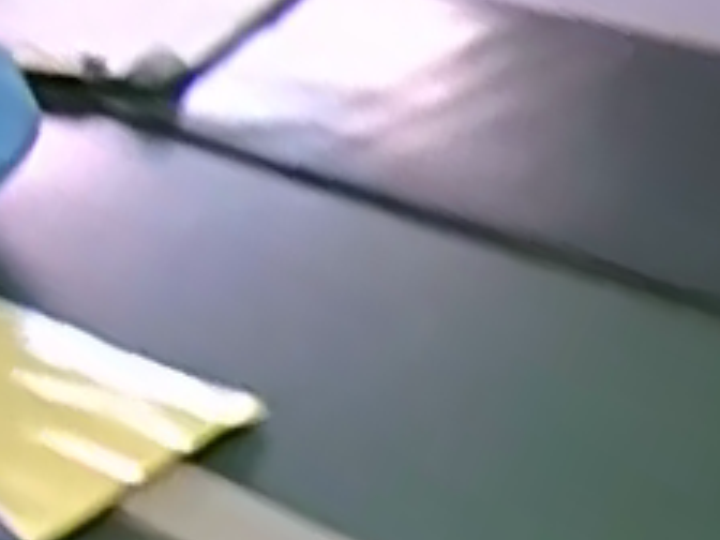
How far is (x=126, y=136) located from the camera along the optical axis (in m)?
1.145

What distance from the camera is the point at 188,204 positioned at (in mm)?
1183

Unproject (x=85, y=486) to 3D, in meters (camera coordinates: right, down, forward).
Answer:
(-0.105, 0.082, 0.690)

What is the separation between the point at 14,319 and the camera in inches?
36.16

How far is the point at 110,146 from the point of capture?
45.21 inches

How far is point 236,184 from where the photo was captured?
119.1 cm

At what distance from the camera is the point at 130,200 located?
116.3 centimetres

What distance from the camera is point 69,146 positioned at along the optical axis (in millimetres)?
1133

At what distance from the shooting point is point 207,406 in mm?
791

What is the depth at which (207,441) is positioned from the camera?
73.2 centimetres
